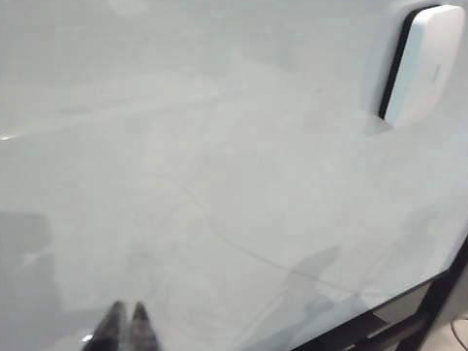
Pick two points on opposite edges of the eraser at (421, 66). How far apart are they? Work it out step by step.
Real span ≈ 13.2 cm
Opposite edges: (404, 126), (439, 4)
Span in pixels = √((439 − 404)² + (126 − 4)²) = 127 px
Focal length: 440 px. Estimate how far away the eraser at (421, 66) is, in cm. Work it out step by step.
Depth = focal length × real span ÷ span in pixels = 440 × 13.2 ÷ 127 = 45.7 cm
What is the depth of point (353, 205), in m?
0.522
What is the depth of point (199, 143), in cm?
36.8
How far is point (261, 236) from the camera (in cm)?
46.8
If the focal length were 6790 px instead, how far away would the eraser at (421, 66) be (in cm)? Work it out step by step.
Depth = focal length × real span ÷ span in pixels = 6790 × 13.2 ÷ 127 = 705.7 cm
